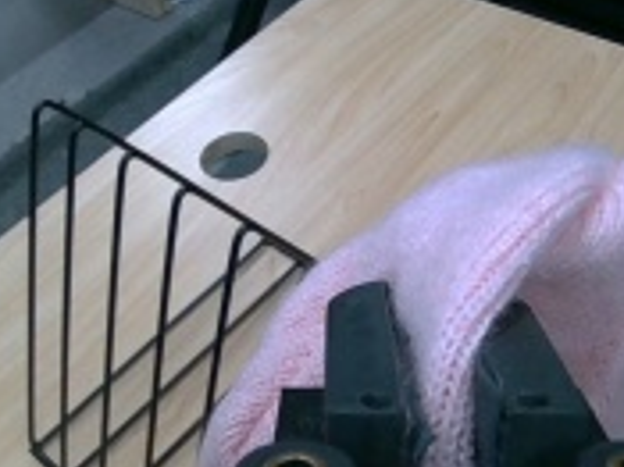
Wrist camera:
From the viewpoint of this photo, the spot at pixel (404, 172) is 53 cm away.
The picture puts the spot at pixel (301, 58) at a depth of 63 cm.
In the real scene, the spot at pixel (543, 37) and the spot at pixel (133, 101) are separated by 112 cm, point to point.
